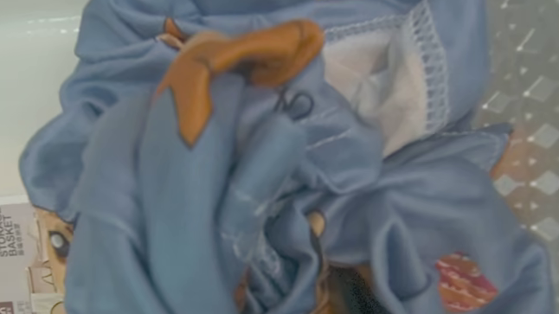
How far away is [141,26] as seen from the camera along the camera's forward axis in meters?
0.124

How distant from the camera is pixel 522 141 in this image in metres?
0.134

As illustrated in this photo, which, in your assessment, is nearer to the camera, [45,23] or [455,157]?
[455,157]

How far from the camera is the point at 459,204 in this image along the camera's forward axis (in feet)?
0.356

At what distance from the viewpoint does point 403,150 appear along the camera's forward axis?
11.5 cm

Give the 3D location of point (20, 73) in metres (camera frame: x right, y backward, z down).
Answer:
(-0.093, -0.151, -0.030)

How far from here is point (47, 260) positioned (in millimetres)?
147

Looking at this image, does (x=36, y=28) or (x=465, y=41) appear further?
(x=36, y=28)

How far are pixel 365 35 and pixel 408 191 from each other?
0.153 feet

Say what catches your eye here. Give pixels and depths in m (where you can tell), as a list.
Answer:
- label sticker [18, 272]: 0.145 m
- clothes [223, 158]

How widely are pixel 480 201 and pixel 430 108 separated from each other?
0.087 feet

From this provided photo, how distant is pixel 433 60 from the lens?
11.4 cm

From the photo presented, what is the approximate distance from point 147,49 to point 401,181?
7.6 centimetres

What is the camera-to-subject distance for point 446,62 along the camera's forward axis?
11.3 centimetres

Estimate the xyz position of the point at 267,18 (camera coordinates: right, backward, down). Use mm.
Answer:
(-4, -136, -41)

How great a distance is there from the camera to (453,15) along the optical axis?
0.376 feet

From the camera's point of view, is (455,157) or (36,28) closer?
(455,157)

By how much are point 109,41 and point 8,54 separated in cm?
5.6
